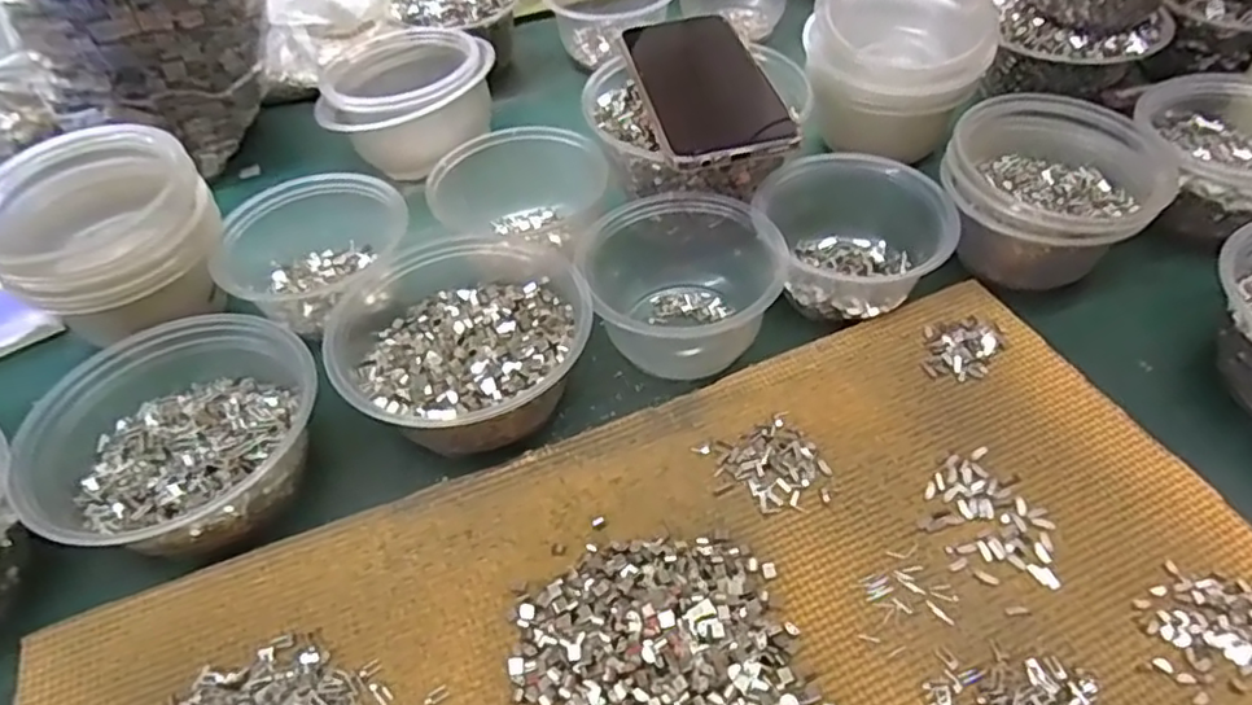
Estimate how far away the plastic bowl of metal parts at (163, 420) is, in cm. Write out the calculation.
Edge pixels: (11, 443), (308, 443)
True size ≈ 14.8 cm
Size in pixels = 308 - 11 = 297 px
Focal length ≈ 780 px
Distance = focal length * true size / size in pixels = 780 * 14.8 / 297 = 38.9 cm
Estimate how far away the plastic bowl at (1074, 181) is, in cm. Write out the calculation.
Edge pixels: (940, 179), (1178, 179)
True size ≈ 14.4 cm
Size in pixels = 1178 - 940 = 238 px
Distance = focal length * true size / size in pixels = 780 * 14.4 / 238 = 47.2 cm
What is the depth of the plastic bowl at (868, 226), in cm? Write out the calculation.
Edge pixels: (752, 205), (954, 205)
True size ≈ 12.4 cm
Size in pixels = 954 - 752 = 202 px
Distance = focal length * true size / size in pixels = 780 * 12.4 / 202 = 47.9 cm
